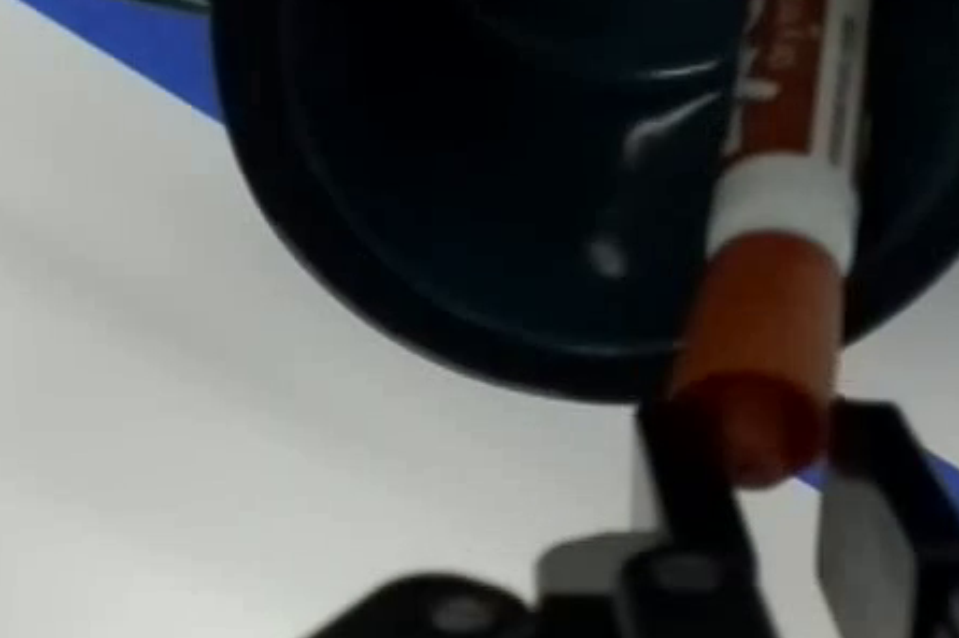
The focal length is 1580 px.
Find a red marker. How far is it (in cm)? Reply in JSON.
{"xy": [757, 353], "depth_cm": 16.3}
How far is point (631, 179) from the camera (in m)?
0.244
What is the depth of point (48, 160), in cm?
31.8
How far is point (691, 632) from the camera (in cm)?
11.9
